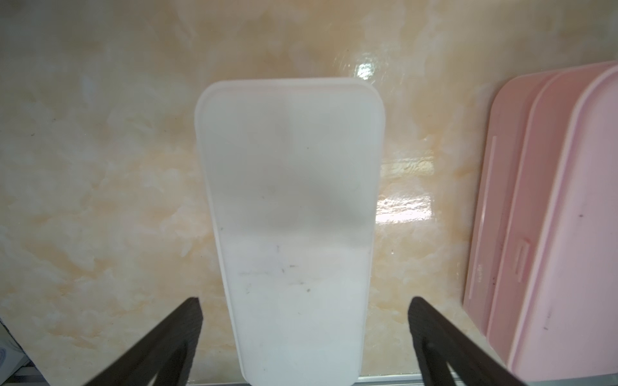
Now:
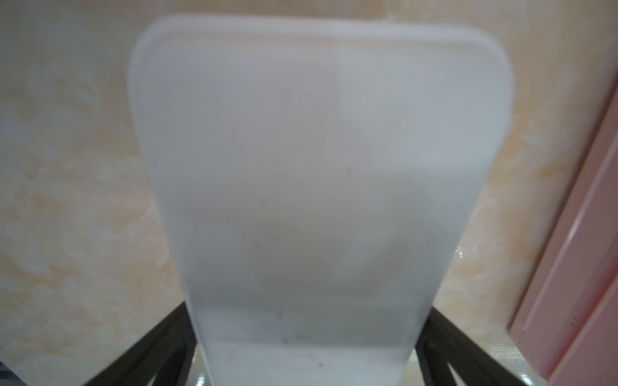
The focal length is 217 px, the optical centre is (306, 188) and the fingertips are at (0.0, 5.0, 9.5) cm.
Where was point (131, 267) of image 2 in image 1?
[159, 257]
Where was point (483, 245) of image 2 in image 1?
[429, 230]
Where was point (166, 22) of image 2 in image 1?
[214, 85]
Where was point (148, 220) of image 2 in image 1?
[178, 217]
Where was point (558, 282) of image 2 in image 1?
[481, 253]
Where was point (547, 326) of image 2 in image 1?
[480, 290]
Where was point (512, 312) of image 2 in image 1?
[462, 287]
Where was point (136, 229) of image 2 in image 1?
[168, 225]
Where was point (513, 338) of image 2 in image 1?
[466, 309]
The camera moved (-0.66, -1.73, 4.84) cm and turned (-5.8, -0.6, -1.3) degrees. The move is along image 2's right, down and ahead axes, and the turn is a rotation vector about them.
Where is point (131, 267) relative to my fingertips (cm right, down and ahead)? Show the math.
In image 1: (159, 257)
Lens distortion: small
Corrected for the turn = (159, 257) rotated by (5.8, 0.6, 1.3) degrees = (165, 230)
Shift in y = 230 - 267 = -37 px
Pixels from centre = 230 - 188 = 42 px
Depth = (focal length * move down - pixels from centre * move ahead) / shift = (217 * (-1.73) - 42 * 4.84) / (-37) = (-375.41 - 203.28) / (-37) = -578.69 / (-37) = 15.6 cm
Right of the camera: about -12.7 cm
Down from the camera: about 5.3 cm
From the fingertips = (right, down, depth) - fingertips = (-12.7, 5.3, 15.6) - (0.0, 5.0, 9.5) = (-12.7, 0.3, 6.1) cm
If I closed now, would that point be between the fingertips? no
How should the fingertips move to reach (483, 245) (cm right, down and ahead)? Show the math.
In image 1: (429, 230)
Lens distortion: small
Corrected for the turn = (429, 230) rotated by (5.8, 0.6, 1.3) degrees = (429, 211)
Shift in x = 429 - 483 = -54 px
Pixels from centre = 429 - 306 = 123 px
Depth = (focal length * move right - pixels from centre * move ahead) / shift = (217 * (-0.66) - 123 * 4.84) / (-54) = (-143.22 - 595.32) / (-54) = -738.54 / (-54) = 13.7 cm
Right of the camera: about 11.2 cm
Down from the camera: about 3.4 cm
From the fingertips = (right, down, depth) - fingertips = (11.2, 3.4, 13.7) - (0.0, 5.0, 9.5) = (11.2, -1.6, 4.2) cm
If I closed now, would that point be between the fingertips? no
